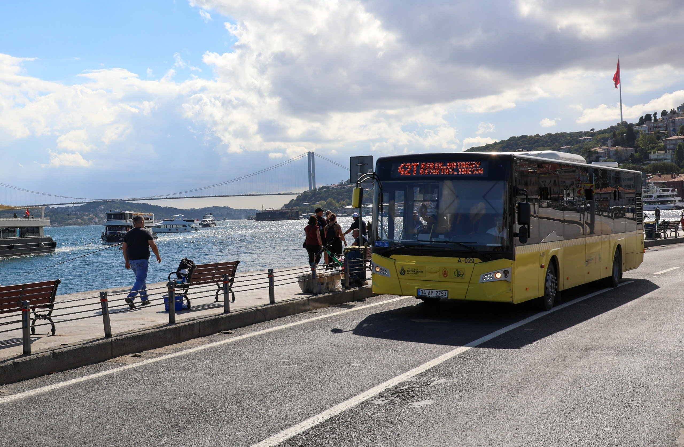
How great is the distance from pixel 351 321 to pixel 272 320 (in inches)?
51.3

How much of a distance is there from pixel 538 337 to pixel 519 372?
221cm

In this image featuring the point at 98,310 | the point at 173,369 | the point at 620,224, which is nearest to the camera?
the point at 173,369

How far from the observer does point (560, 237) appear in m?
12.2

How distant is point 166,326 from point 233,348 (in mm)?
1154

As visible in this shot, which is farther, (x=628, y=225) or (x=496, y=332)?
(x=628, y=225)

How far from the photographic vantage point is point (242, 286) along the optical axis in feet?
37.4

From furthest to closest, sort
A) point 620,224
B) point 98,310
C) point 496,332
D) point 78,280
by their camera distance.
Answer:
point 78,280
point 620,224
point 98,310
point 496,332

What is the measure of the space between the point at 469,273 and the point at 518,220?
1.07 m

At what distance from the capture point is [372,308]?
12477 mm

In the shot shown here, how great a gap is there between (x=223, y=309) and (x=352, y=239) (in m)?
62.7

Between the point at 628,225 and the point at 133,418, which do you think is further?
the point at 628,225

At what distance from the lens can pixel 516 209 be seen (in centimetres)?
1046

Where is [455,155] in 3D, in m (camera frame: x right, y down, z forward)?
(1.78, -1.06, 10.84)

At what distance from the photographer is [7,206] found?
7725cm

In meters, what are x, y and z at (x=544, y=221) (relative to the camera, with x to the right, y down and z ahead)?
(3.36, -0.04, 11.45)

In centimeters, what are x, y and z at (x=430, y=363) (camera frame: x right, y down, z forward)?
(96, 153, 754)

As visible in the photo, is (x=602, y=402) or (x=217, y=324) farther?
(x=217, y=324)

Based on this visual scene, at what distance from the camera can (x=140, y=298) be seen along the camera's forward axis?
14.5m

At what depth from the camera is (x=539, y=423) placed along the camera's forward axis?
5.32 meters

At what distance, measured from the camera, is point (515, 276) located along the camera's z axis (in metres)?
10.4

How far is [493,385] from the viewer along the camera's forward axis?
6.50 metres

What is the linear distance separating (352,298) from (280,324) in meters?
3.26
